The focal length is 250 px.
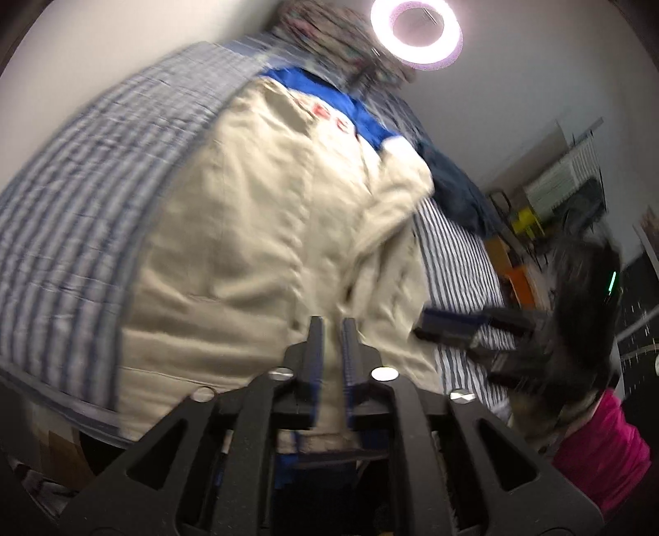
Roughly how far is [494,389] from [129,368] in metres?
0.52

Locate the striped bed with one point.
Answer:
[61,215]

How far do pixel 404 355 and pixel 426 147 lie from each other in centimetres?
61.1

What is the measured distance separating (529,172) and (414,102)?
5.032ft

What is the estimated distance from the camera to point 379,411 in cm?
6.5

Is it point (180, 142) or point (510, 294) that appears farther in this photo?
point (510, 294)

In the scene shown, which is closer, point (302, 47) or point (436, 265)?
point (436, 265)

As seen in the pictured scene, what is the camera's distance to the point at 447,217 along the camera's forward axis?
581 mm

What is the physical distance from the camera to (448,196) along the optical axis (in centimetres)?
57.6

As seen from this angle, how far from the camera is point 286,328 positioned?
19.2 cm

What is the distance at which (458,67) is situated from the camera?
1.17 meters

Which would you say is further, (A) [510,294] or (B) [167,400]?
(A) [510,294]

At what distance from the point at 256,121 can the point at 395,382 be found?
330mm

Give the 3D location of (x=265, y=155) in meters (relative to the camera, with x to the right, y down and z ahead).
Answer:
(-0.075, -0.124, 0.270)

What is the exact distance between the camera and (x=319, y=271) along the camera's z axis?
9.91 inches

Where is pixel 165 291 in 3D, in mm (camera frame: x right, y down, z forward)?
(-109, 19, 143)

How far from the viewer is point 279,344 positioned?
0.18m

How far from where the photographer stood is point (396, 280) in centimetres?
31.5
